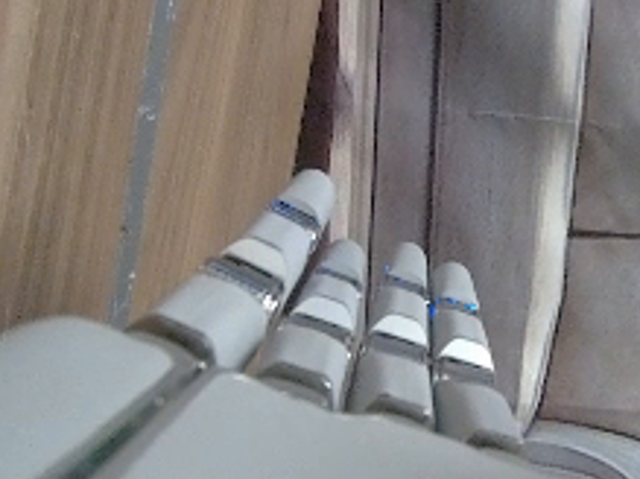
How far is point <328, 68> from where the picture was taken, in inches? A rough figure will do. Around 22 in.
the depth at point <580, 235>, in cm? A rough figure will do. 52 cm or so.
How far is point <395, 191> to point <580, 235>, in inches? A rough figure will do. approx 6 in
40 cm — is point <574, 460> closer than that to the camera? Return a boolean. False
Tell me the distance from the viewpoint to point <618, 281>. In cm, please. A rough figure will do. Depth: 51 cm.
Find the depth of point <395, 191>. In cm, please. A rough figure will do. It's roughly 55 cm from the lens.
